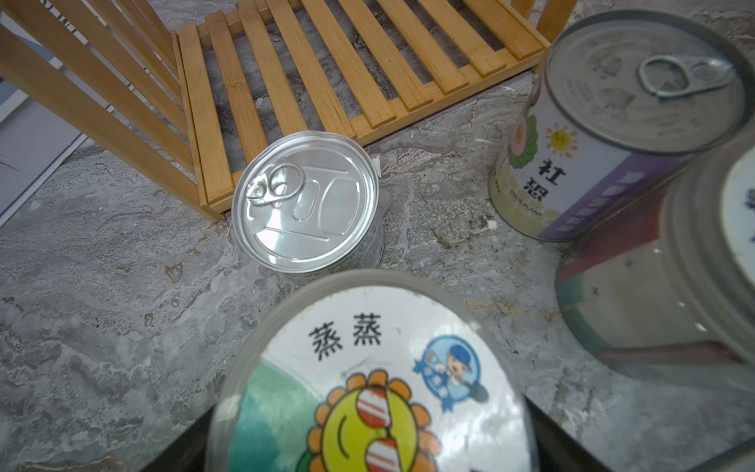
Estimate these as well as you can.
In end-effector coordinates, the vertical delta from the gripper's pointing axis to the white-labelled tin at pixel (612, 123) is 80 mm up.
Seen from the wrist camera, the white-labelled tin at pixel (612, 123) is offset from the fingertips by 93 mm to the right.
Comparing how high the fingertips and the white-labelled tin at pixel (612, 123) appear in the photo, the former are lower.
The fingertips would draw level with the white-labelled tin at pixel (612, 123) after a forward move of 48 mm.
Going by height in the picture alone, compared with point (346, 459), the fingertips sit higher.
